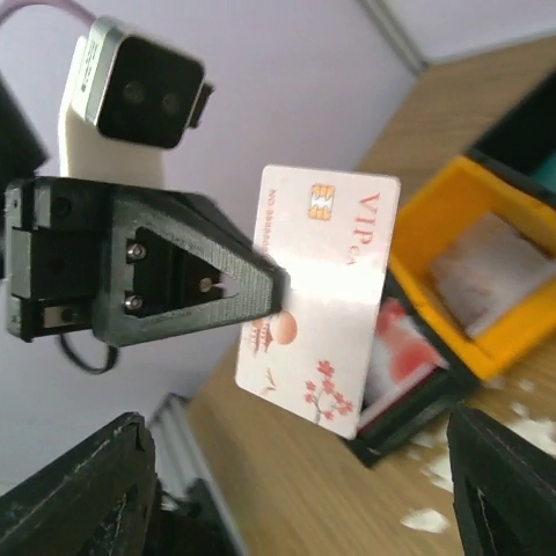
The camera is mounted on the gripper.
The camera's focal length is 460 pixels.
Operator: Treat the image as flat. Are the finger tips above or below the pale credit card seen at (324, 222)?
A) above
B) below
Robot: B
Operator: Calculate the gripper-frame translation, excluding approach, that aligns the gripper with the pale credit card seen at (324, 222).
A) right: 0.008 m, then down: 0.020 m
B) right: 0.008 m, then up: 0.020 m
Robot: B
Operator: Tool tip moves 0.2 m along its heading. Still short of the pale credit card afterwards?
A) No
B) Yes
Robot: A
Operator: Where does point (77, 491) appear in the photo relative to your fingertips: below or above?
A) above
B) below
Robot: B
